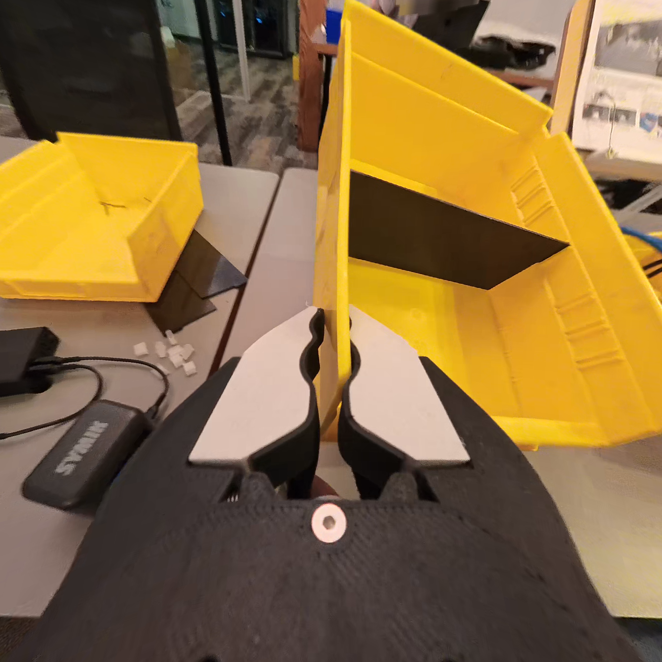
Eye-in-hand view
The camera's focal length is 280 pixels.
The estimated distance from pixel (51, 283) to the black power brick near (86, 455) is 228 mm.
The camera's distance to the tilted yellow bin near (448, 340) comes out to 235 mm.
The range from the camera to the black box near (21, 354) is 281 mm.
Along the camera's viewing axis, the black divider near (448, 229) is 209 mm out.
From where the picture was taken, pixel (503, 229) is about 208 mm away.
